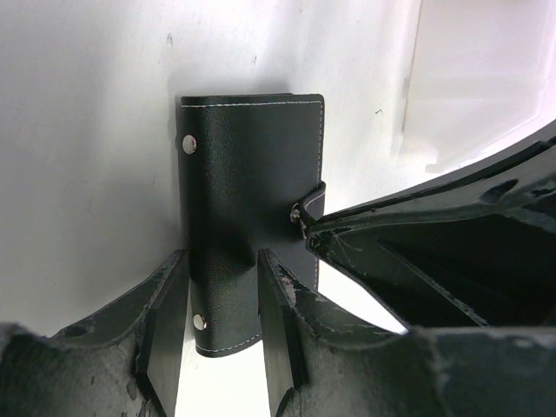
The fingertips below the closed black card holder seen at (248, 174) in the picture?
Yes.
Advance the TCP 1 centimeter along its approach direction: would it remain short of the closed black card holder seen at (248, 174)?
yes
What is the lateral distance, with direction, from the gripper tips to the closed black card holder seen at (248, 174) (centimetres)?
Best guess: 1.0 centimeters right.
